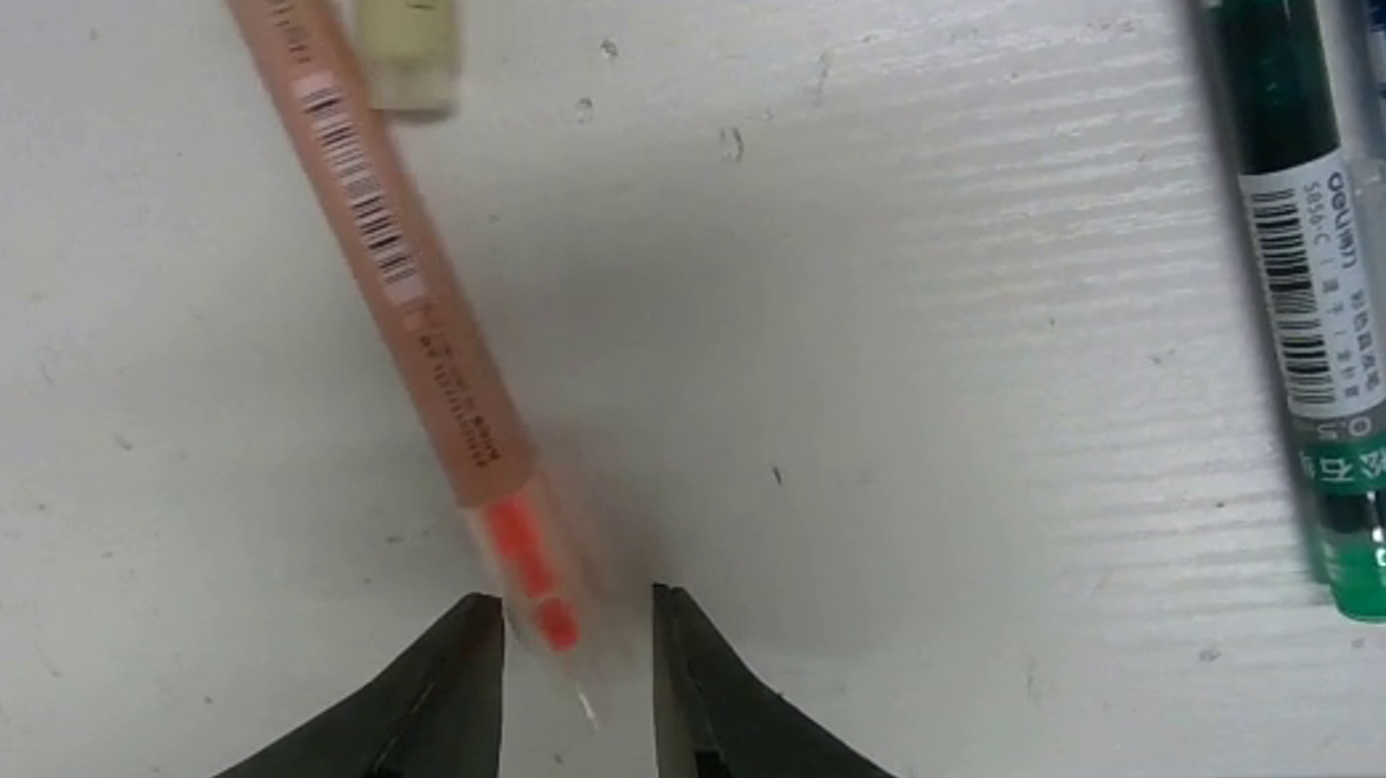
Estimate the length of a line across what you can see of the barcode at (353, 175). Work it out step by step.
Physical span ≈ 3.0 cm
Edges: (311, 79), (410, 302)
Span in pixels = √((410 - 311)² + (302 - 79)²) = 244 px
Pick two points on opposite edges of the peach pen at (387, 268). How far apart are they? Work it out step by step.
Physical span ≈ 1.3 cm
Edges: (356, 283), (441, 244)
Span in pixels = √((441 - 356)² + (283 - 244)²) = 94 px
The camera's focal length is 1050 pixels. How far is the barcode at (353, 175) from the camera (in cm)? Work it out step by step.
Distance = focal length × physical span / span in pixels = 1050 × 3.0 / 244 = 12.9 cm
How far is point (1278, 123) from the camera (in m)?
0.111
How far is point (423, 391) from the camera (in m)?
0.144
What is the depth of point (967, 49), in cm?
12.0
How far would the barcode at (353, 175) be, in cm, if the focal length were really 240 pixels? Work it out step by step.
Distance = focal length × physical span / span in pixels = 240 × 3.0 / 244 = 3.0 cm
